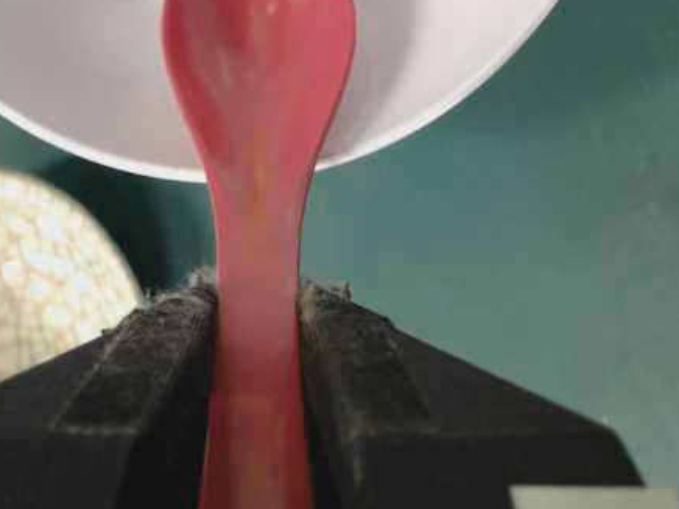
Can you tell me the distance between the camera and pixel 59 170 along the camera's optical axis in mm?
257

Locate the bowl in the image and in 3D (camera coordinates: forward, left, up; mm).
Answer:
(16, 22), at (198, 64, 46)

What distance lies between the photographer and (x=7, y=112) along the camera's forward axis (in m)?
0.190

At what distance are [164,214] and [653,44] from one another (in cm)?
12.5

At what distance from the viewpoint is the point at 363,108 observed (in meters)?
0.191

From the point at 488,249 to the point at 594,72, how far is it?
0.051 m

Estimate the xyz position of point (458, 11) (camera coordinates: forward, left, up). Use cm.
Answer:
(18.9, -2.2, 4.5)

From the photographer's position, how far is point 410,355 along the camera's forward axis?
113 mm

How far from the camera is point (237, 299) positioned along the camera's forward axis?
0.159 metres

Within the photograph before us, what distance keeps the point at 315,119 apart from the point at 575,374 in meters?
0.129

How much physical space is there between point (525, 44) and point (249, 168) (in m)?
0.093

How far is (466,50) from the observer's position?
0.183 meters

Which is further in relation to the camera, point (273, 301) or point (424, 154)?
point (424, 154)

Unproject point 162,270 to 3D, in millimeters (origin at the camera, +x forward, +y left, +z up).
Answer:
(269, 47, -4)

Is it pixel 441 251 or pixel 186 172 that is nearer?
pixel 186 172

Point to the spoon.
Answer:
[259, 39]

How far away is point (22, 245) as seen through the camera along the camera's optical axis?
259 mm

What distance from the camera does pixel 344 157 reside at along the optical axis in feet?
0.613

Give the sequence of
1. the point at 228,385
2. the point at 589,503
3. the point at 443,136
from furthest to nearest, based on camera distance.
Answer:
1. the point at 443,136
2. the point at 228,385
3. the point at 589,503
